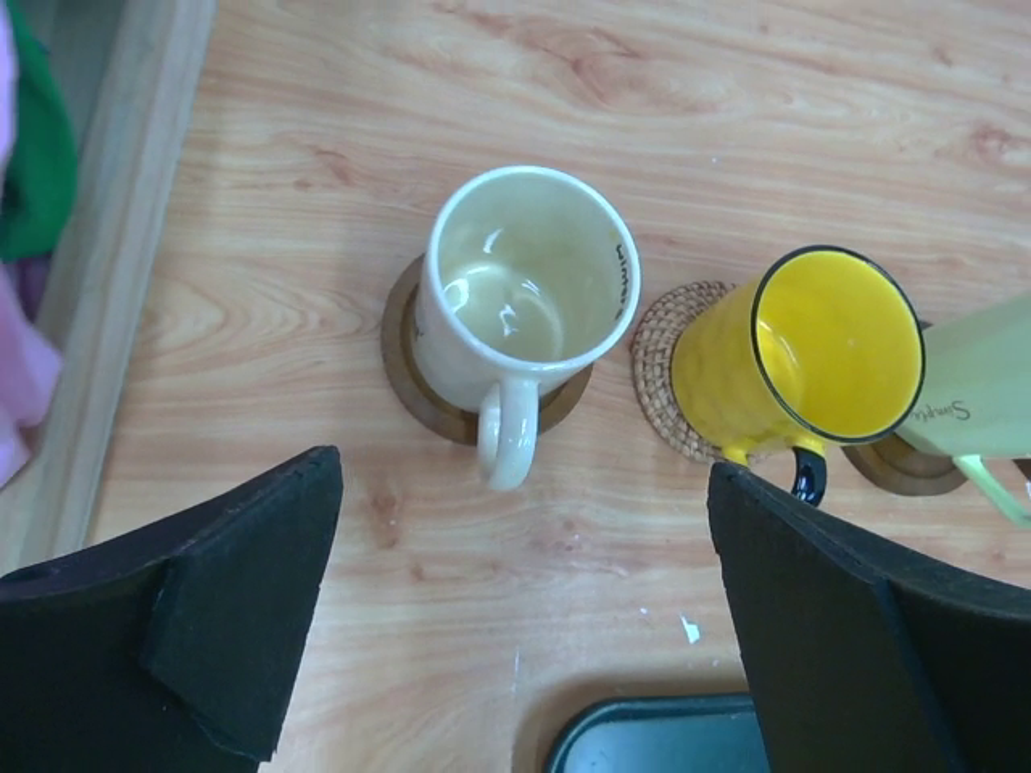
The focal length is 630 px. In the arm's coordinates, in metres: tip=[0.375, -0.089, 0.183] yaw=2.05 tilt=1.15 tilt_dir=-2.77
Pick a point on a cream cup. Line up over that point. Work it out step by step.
Cream cup: at (529, 287)
Spot straight below the gripper: (444, 516)
Error right in the picture ≈ 0.034 m
Error up in the picture ≈ 0.113 m
Picture right, in the arm's axes = (cos(yaw), sin(yaw)) = (cos(2.05), sin(2.05)) = (-0.461, 0.887)
Picture up, in the arm's axes = (-sin(yaw), cos(yaw)) = (-0.887, -0.461)
Move = error right × picture right + error up × picture up = 0.034 × (-0.461, 0.887) + 0.113 × (-0.887, -0.461) = (-0.116, -0.022) m
New position = tip + move = (0.375, -0.089) + (-0.116, -0.022) = (0.259, -0.111) m
Length of the move = √((-0.116)² + (-0.022)²) = 0.118 m
Already lined up (within 0.02 m)? 0.118 ≥ 0.02, so no
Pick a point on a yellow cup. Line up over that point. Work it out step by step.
Yellow cup: at (798, 364)
Spot straight below the gripper: (444, 516)
Error right in the picture ≈ 0.187 m
Error up in the picture ≈ 0.087 m
Picture right, in the arm's axes = (cos(yaw), sin(yaw)) = (cos(2.05), sin(2.05)) = (-0.461, 0.887)
Picture up, in the arm's axes = (-sin(yaw), cos(yaw)) = (-0.887, -0.461)
Move = error right × picture right + error up × picture up = 0.187 × (-0.461, 0.887) + 0.087 × (-0.887, -0.461) = (-0.163, 0.126) m
New position = tip + move = (0.375, -0.089) + (-0.163, 0.126) = (0.212, 0.037) m
Length of the move = √((-0.163)² + 0.126²) = 0.206 m
Already lined up (within 0.02 m)? 0.206 ≥ 0.02, so no
